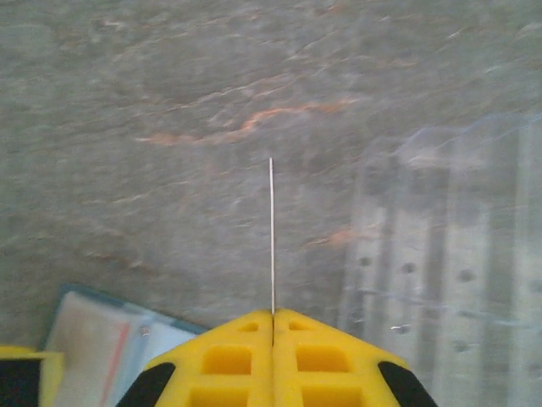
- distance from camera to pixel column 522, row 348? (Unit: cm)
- 20.6 centimeters
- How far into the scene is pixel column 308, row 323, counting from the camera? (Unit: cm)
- 8.1 centimeters
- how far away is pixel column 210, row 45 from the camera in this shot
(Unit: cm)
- 28.4 centimeters
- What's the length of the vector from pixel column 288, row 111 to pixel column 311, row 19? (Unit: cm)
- 8.4 centimeters
